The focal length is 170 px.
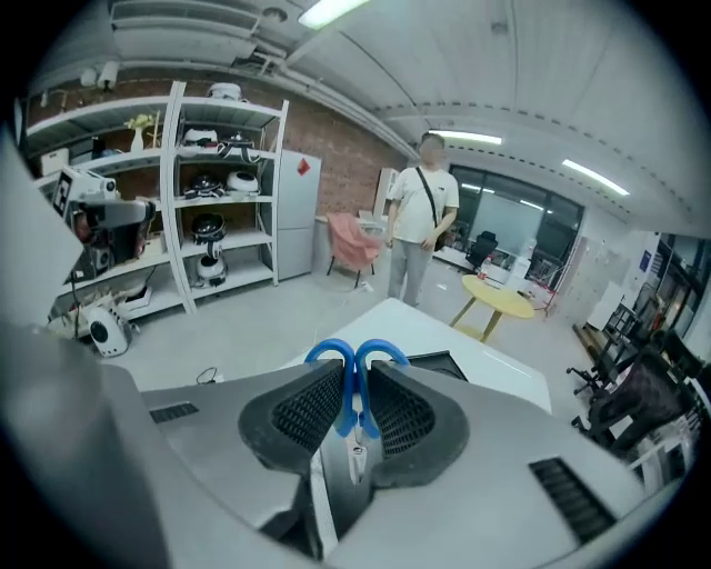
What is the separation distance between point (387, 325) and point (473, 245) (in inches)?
160.70

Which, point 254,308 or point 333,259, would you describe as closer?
point 254,308

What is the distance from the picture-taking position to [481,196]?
3.43 meters

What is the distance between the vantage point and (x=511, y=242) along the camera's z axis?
10.551 ft

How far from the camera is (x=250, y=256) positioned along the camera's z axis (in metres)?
2.23

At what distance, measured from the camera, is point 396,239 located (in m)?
1.46

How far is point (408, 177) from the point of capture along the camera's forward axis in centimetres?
122.3

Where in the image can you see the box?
[447,363]

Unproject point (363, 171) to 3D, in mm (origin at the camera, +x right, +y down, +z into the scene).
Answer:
(154, -2278, 3235)

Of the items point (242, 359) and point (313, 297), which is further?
point (313, 297)

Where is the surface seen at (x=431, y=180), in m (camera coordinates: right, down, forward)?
(0.578, -0.757, 1.131)

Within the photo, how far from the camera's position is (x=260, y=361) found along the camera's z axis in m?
1.11

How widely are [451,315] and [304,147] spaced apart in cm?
326.8

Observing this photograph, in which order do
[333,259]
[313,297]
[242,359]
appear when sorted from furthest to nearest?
1. [333,259]
2. [313,297]
3. [242,359]

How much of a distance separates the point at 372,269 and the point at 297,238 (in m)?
1.29

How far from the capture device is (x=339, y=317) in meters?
1.75

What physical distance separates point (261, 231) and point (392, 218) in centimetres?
161.0

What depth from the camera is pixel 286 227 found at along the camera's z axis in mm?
1878
